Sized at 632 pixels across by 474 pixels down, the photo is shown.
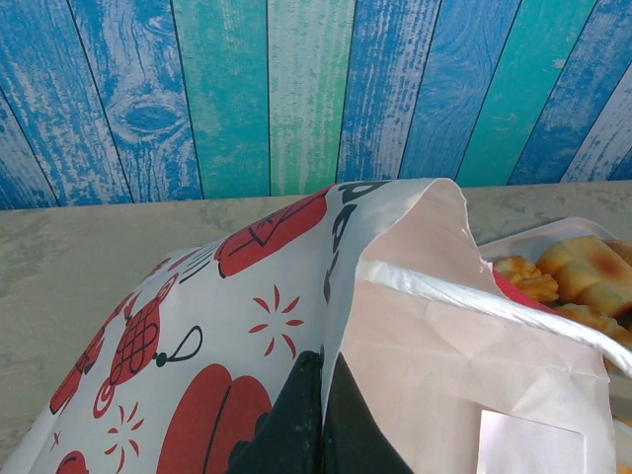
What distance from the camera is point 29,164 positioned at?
472mm

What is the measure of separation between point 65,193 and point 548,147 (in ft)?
2.275

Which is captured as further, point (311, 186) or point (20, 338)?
point (311, 186)

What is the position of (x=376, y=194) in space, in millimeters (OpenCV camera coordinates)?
(14, -11, 94)

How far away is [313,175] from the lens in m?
0.551

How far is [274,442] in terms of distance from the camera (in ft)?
0.185

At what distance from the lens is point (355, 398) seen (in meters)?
0.068

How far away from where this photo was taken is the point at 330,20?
0.416 meters

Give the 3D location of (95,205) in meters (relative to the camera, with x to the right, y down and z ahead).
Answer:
(-0.294, -0.042, 0.506)

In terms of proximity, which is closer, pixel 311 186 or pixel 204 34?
pixel 204 34

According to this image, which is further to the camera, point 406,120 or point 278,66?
point 406,120

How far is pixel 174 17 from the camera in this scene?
392 mm

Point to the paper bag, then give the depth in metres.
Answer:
[217,296], 0.121 metres

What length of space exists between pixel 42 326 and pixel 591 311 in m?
0.546

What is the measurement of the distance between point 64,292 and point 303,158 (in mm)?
326

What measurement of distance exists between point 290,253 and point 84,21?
1.357 ft

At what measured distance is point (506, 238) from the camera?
504 mm

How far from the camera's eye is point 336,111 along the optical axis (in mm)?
490
